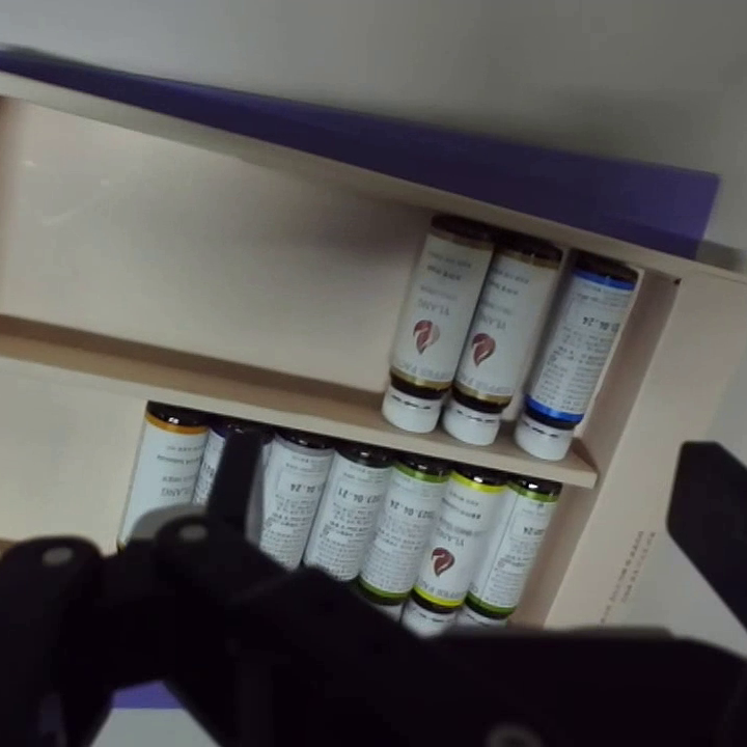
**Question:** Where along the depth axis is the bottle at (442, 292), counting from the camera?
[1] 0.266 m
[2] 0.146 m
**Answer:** [1] 0.266 m

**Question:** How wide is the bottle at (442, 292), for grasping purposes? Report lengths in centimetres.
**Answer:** 2.4 cm

